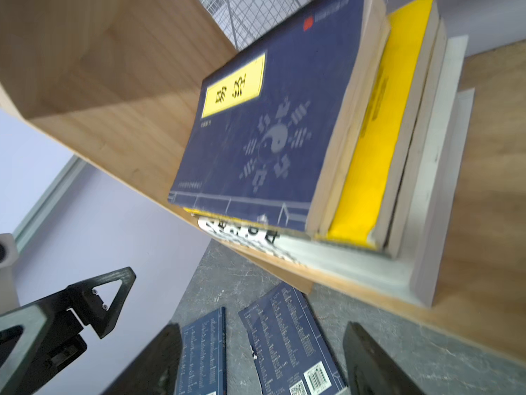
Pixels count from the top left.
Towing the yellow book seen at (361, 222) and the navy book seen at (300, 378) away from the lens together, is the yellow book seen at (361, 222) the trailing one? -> yes
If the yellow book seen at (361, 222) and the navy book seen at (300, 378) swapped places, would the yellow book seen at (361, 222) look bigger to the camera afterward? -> no
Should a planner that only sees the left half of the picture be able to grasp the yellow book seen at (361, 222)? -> no
